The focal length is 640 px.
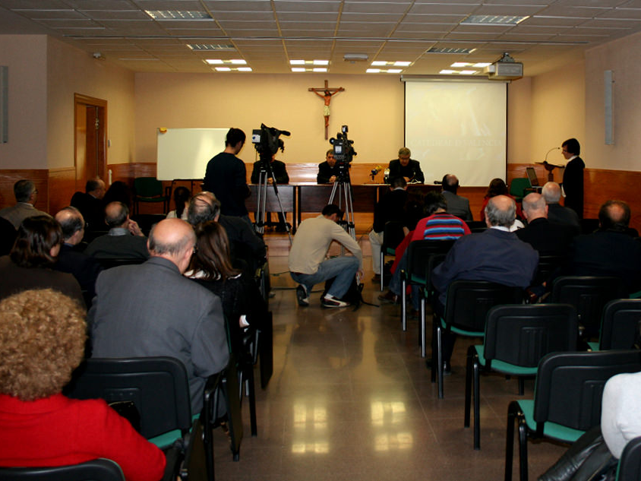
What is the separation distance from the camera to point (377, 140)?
1322cm

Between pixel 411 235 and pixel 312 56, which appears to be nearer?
pixel 411 235

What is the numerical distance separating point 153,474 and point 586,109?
994cm

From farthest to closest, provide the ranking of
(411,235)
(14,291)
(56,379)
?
1. (411,235)
2. (14,291)
3. (56,379)

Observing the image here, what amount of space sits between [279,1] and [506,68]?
456 cm

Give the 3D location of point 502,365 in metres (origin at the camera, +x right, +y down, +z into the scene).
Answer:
(0.90, 0.62, 3.12)

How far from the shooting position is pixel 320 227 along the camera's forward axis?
6244 mm

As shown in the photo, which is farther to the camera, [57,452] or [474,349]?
[474,349]

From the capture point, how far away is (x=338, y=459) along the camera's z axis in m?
3.14

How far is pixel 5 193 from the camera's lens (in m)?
9.00

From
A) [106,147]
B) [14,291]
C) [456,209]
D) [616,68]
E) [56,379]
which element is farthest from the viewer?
[106,147]

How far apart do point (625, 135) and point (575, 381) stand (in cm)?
777

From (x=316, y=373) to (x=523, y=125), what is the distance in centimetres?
1069

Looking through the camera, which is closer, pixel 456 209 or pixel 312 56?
pixel 456 209

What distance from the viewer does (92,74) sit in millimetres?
10711

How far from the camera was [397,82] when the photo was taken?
515 inches

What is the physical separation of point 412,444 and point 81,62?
9012mm

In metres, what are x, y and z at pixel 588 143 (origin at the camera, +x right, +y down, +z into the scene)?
(4.28, -1.54, 10.02)

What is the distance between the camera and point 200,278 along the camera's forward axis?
126 inches

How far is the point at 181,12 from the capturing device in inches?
293

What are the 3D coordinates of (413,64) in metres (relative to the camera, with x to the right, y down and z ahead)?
(1.65, -3.12, 11.21)

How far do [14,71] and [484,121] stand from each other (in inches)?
334

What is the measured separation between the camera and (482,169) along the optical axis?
1291 cm
